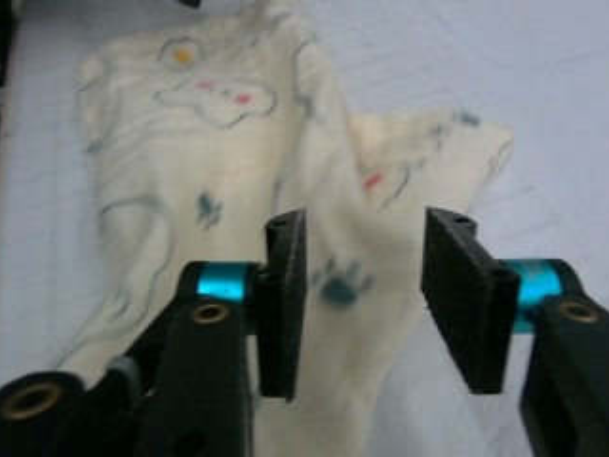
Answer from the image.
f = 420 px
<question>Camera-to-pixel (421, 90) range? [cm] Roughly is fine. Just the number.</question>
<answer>23</answer>
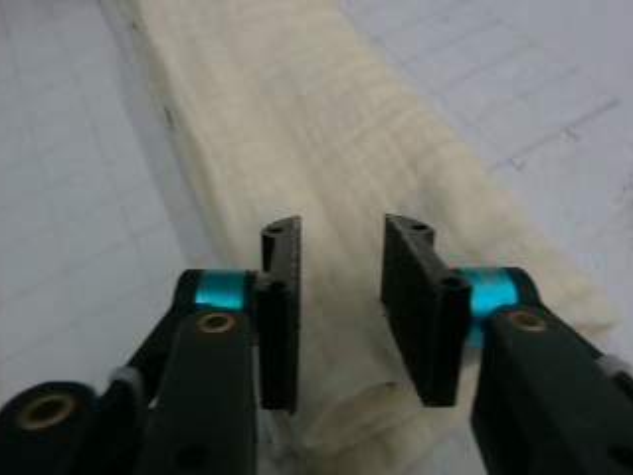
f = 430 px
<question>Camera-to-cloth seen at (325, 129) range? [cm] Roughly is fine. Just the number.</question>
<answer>15</answer>
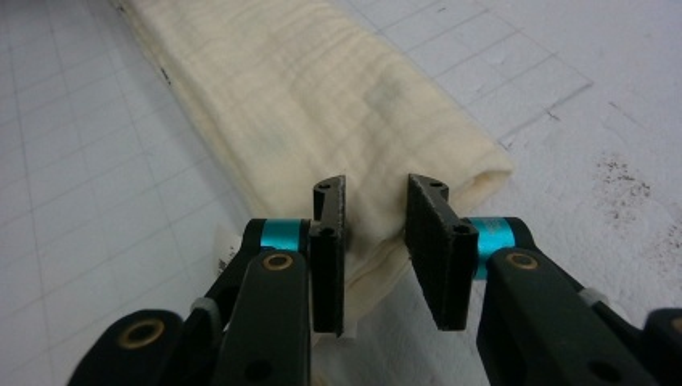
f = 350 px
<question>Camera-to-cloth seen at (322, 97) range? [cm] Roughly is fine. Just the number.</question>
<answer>13</answer>
